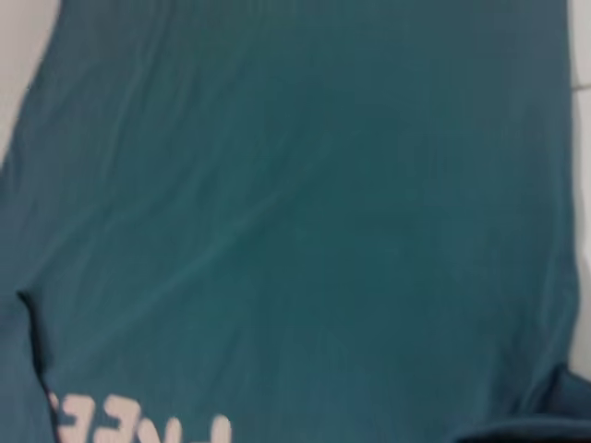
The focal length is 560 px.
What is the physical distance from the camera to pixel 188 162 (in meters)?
0.429

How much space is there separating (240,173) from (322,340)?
0.144 m

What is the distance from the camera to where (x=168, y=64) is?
1.642 feet

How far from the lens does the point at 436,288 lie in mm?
289

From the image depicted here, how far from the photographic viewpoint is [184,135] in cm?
44.7

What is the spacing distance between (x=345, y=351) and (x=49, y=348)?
0.241 meters

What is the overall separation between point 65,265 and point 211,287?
155 mm

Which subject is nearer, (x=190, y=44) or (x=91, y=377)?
(x=91, y=377)

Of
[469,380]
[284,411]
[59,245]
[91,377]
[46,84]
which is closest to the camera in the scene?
[469,380]

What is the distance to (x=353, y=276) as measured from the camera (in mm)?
316

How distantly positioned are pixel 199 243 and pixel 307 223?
8.6cm

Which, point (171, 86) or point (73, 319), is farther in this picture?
point (171, 86)

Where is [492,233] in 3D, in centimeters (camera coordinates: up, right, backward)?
(-0.5, 9.8, -28.7)

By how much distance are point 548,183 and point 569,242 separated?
0.111ft

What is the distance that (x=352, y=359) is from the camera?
11.60 inches

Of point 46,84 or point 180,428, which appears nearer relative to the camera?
point 180,428

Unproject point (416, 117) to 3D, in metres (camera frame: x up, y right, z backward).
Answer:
(0.065, 0.070, -0.343)

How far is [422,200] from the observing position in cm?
31.5

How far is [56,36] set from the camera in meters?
0.642

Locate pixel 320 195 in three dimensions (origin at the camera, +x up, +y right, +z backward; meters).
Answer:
(0.018, 0.013, -0.352)

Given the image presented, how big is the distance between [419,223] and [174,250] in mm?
179

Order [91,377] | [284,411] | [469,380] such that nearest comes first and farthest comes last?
[469,380], [284,411], [91,377]

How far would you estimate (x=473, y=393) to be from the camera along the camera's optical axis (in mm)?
257
